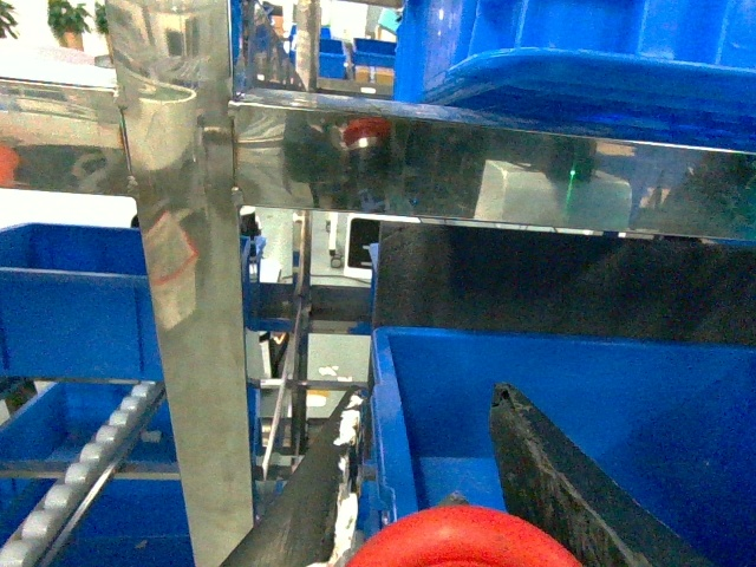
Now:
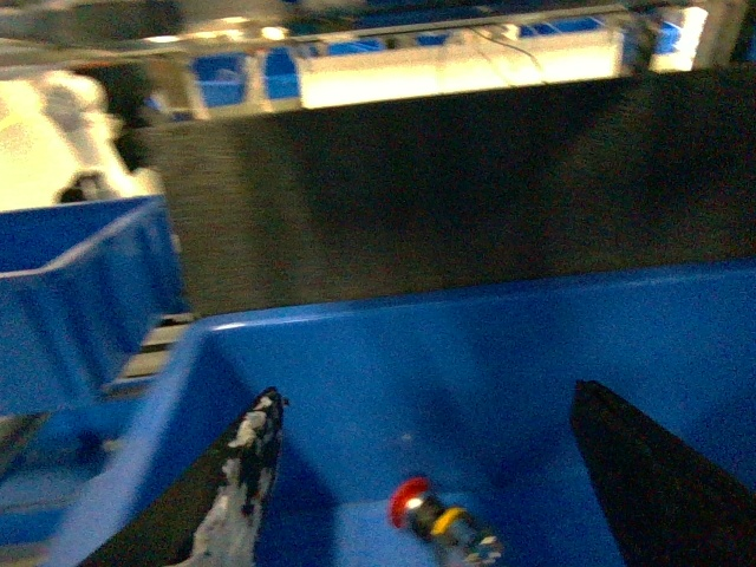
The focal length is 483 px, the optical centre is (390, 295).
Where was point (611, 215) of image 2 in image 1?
[601, 305]
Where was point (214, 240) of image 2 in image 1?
[398, 285]
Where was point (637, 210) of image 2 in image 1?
[615, 305]
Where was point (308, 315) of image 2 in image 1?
[440, 333]
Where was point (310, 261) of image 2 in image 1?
[444, 304]
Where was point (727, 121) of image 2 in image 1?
[662, 268]
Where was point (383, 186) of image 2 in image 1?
[492, 272]
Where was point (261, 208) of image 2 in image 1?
[428, 272]
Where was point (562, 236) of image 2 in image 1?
[576, 313]
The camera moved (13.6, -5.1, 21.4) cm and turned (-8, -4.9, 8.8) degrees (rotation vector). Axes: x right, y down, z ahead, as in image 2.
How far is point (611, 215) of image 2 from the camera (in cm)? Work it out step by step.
In image 1: (601, 305)
Lens distortion: small
With the camera's turn undone = (601, 305) rotated by (8, 4.9, -8.8) degrees = (649, 199)
Disparity in x = 649 − 611 = 38 px
Pixels from centre = 649 − 390 = 259 px
Depth = (focal length × move right − pixels from centre × move ahead) / disparity = (483 × 13.6 − 259 × 21.4) / 38 = (6568.8 − 5542.6) / 38 = 1026.2 / 38 = 27.0 cm
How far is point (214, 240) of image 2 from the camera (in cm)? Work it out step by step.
In image 1: (398, 285)
Lens distortion: small
With the camera's turn undone = (398, 285) rotated by (8, 4.9, -8.8) degrees = (433, 213)
Disparity in x = 433 − 214 = 219 px
Pixels from centre = 433 − 390 = 43 px
Depth = (focal length × move right − pixels from centre × move ahead) / disparity = (483 × 13.6 − 43 × 21.4) / 219 = (6568.8 − 920.2) / 219 = 5648.6 / 219 = 25.8 cm
